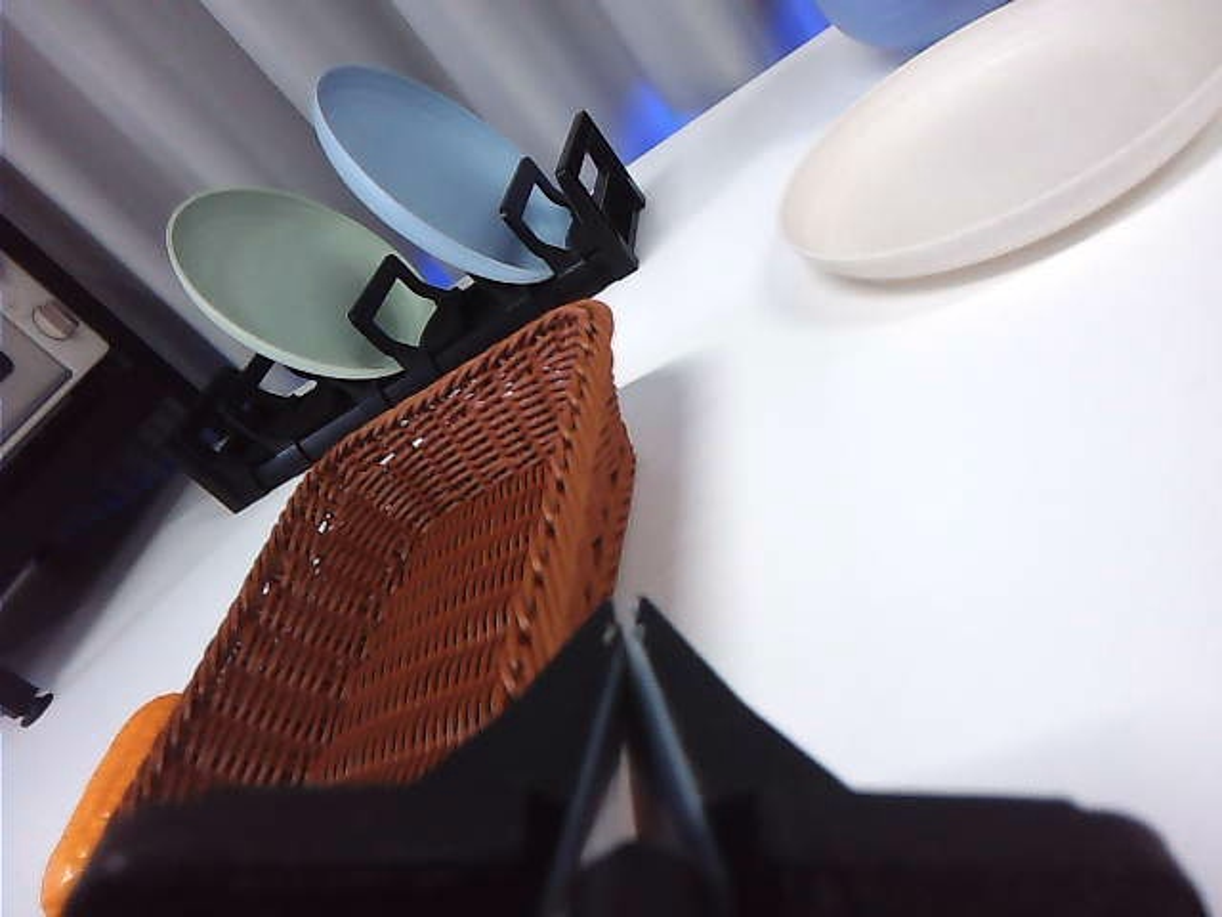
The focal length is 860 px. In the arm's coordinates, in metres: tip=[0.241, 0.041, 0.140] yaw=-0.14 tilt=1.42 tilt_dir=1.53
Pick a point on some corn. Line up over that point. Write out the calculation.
Corn: pixel (86, 824)
Spot straight below the gripper: below the image
Gap right in the image ≈ -0.313 m
Gap up in the image ≈ 0.136 m
Image right, in the arm's axes = (cos(yaw), sin(yaw)) = (cos(-0.14), sin(-0.14)) = (0.990, -0.140)
Image up, in the arm's axes = (-sin(yaw), cos(yaw)) = (0.140, 0.990)
Move = gap right × image right + gap up × image up = -0.313 × (0.990, -0.140) + 0.136 × (0.140, 0.990) = (-0.291, 0.178) m
Goal = tip + move = (0.241, 0.041) + (-0.291, 0.178) = (-0.050, 0.219) m
Distance to move = √((-0.291)² + 0.178²) = 0.341 m
Already lined up (within 0.02 m)? 0.341 ≥ 0.02, so no
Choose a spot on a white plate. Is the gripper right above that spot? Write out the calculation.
White plate: pixel (1012, 134)
Spot straight below the gripper: below the image
Gap right in the image ≈ 0.154 m
Gap up in the image ≈ 0.326 m
Image right, in the arm's axes = (cos(yaw), sin(yaw)) = (cos(-0.14), sin(-0.14)) = (0.990, -0.140)
Image up, in the arm's axes = (-sin(yaw), cos(yaw)) = (0.140, 0.990)
Move = gap right × image right + gap up × image up = 0.154 × (0.990, -0.140) + 0.326 × (0.140, 0.990) = (0.198, 0.301) m
Goal = tip + move = (0.241, 0.041) + (0.198, 0.301) = (0.439, 0.342) m
Distance to move = √(0.198² + 0.301²) = 0.360 m
Lined up (within 0.02 m)? 0.360 ≥ 0.02, so no
